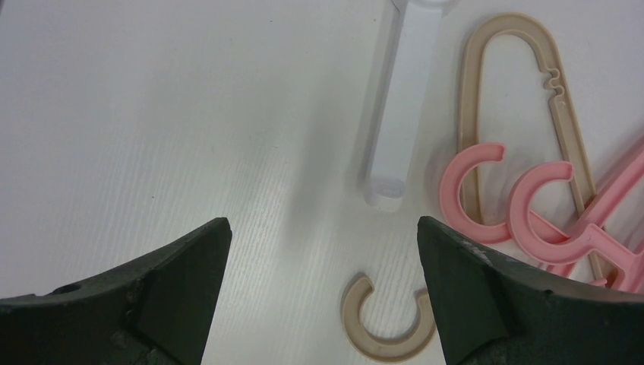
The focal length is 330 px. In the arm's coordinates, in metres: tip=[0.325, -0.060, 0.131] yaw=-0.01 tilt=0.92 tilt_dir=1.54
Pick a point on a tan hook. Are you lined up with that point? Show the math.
Tan hook: at (396, 350)
Spot straight below the gripper: (321, 211)
Error right in the picture ≈ 0.061 m
Error up in the picture ≈ -0.114 m
Picture right, in the arm's axes = (cos(yaw), sin(yaw)) = (cos(-0.01), sin(-0.01)) = (1.000, -0.010)
Picture up, in the arm's axes = (-sin(yaw), cos(yaw)) = (0.010, 1.000)
Move = error right · picture right + error up · picture up = 0.061 · (1.000, -0.010) + (-0.114) · (0.010, 1.000) = (0.060, -0.115) m
New position = tip + move = (0.325, -0.060) + (0.060, -0.115) = (0.385, -0.175) m
Length of the move = √(0.060² + (-0.115)²) = 0.130 m
Lined up (within 0.02 m)? 0.130 ≥ 0.02, so no
